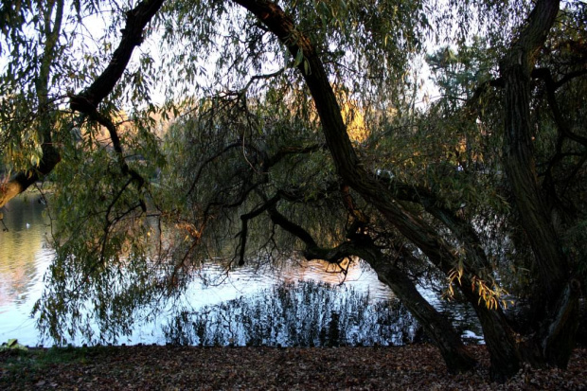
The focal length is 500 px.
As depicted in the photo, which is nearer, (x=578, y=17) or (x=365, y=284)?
(x=578, y=17)

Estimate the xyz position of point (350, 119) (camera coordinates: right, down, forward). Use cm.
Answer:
(61, -81, 532)

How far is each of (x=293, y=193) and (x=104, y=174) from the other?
1978 mm

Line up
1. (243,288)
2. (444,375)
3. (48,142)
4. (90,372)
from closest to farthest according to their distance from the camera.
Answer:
(48,142), (444,375), (90,372), (243,288)

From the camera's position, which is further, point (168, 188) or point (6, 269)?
point (6, 269)

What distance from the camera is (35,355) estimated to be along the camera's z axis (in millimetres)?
6000

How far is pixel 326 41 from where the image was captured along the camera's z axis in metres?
4.93

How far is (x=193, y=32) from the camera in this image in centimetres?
544

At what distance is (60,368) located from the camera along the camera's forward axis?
5.34 meters

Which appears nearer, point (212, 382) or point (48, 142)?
point (48, 142)

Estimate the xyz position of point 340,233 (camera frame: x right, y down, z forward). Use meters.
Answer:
(0.60, 0.48, 6.39)

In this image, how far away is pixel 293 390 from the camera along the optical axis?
4.41 m

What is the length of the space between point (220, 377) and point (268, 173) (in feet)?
6.96

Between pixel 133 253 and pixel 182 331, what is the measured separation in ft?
6.81

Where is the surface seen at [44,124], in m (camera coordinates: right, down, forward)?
(-1.66, -0.47, 3.32)

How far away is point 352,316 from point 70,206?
4863mm

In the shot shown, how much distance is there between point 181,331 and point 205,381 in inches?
115

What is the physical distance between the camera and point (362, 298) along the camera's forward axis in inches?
348

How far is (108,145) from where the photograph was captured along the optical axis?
4.56 meters

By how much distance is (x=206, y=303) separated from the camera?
8.77 meters

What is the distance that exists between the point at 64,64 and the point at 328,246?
4086mm

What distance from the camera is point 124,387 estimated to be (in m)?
4.63

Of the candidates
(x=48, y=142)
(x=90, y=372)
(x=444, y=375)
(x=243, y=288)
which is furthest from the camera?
(x=243, y=288)
